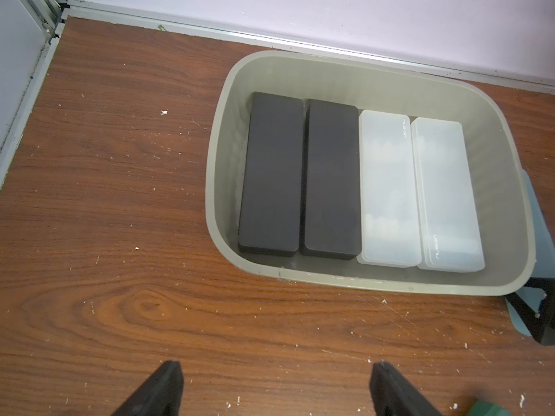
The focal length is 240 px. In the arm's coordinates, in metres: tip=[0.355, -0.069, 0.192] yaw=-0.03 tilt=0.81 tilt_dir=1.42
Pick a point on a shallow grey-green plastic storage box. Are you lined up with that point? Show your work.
Shallow grey-green plastic storage box: at (308, 77)
Going straight down, the gripper lands at: (254, 330)
Error right in the image ≈ 0.058 m
Error up in the image ≈ 0.287 m
Image right, in the arm's axes = (cos(yaw), sin(yaw)) = (cos(-0.03), sin(-0.03)) = (1.000, -0.030)
Image up, in the arm's axes = (-sin(yaw), cos(yaw)) = (0.030, 1.000)
Move = error right × image right + error up × image up = 0.058 × (1.000, -0.030) + 0.287 × (0.030, 1.000) = (0.067, 0.285) m
Goal = tip + move = (0.355, -0.069) + (0.067, 0.285) = (0.422, 0.216) m
Length of the move = √(0.067² + 0.285²) = 0.293 m
Lined up (within 0.02 m)? 0.293 ≥ 0.02, so no
